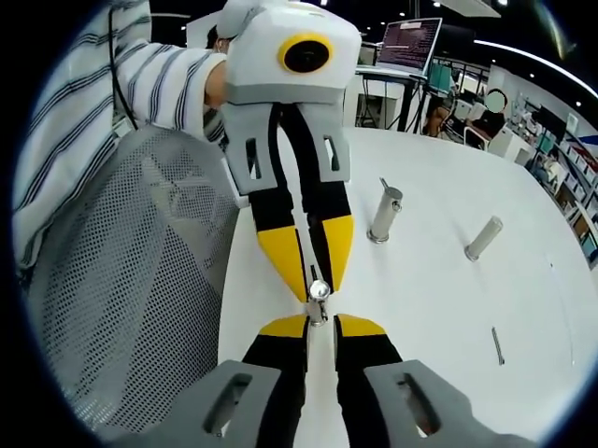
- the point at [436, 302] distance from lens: 6.5 inches
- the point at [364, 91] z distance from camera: 56.4 inches
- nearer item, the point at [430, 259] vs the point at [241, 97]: the point at [241, 97]
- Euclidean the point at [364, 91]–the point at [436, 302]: 73.4 inches
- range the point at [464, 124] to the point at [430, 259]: 81.9 inches
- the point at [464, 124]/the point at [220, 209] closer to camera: the point at [220, 209]
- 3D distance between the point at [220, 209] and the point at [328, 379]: 9.2 inches
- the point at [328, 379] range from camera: 4.9 inches
